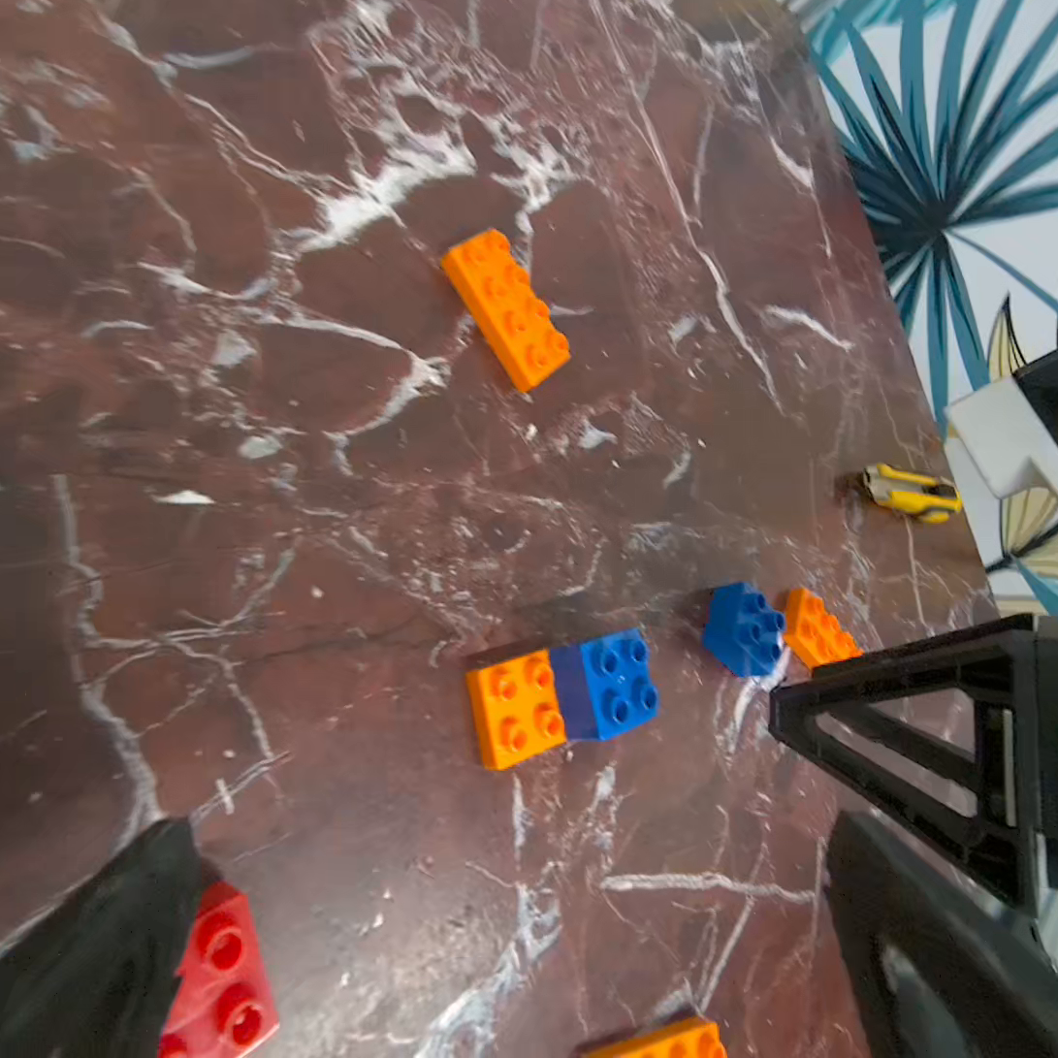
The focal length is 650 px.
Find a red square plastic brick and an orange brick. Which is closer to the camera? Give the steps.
Red square plastic brick: at (224, 1015), depth ≈ 14.9 cm
Orange brick: at (489, 279), depth ≈ 27.7 cm
Comparison: 14.9 < 27.7
Answer: red square plastic brick
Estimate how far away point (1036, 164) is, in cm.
56.2
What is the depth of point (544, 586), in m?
0.270
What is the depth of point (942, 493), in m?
0.515
